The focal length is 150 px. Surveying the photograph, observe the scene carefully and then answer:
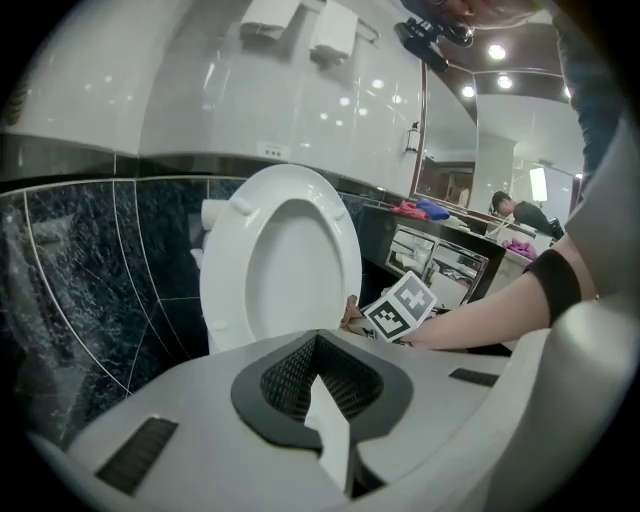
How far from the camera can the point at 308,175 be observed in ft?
0.92

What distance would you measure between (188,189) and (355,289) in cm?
53.2

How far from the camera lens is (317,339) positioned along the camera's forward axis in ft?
0.32

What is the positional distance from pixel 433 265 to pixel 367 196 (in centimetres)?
39.4

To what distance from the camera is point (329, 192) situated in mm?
306

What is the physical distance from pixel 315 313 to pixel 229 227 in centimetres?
27.7

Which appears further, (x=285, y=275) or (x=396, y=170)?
(x=396, y=170)

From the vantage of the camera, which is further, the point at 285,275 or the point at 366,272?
the point at 366,272

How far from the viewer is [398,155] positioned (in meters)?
0.62

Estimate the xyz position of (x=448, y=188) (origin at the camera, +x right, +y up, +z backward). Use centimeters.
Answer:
(77.4, 38.5, -68.5)

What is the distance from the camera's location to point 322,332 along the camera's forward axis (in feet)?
0.33

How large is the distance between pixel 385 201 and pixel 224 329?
31.06 inches

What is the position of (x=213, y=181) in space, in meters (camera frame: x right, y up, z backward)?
(-0.292, 0.204, -0.353)

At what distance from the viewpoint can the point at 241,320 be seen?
229mm

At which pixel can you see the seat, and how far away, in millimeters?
[286, 260], 313 millimeters

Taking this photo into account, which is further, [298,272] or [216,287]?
[298,272]

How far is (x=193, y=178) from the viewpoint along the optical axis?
12.70 inches

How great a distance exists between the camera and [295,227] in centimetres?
31.1
